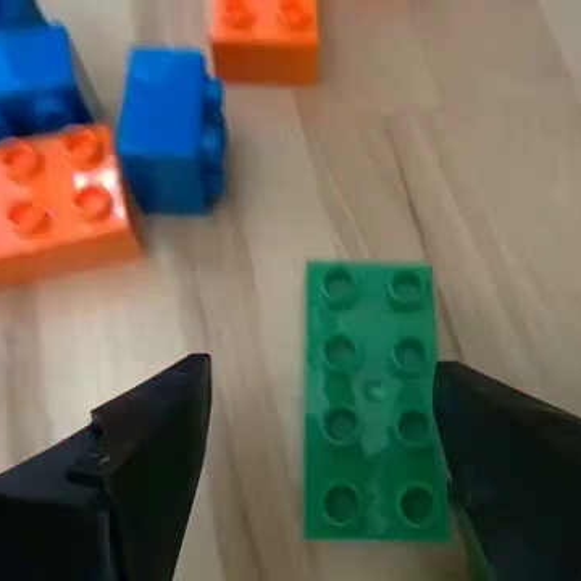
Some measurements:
A vertical line starts at the photo's centre and slides sideways. To reach a side edge without ever crossing the blue block near (171, 134), which way should it slide, right or left?
Answer: right
A person faces the camera. To push the green block near (372, 454) toward the blue block near (171, 134), which way should they slide it, their right or left?
Answer: right
If x were measured leftward from the right edge, which of the orange block near (4, 215) and the image centre would have the higher x, the centre or the object?
Answer: the object
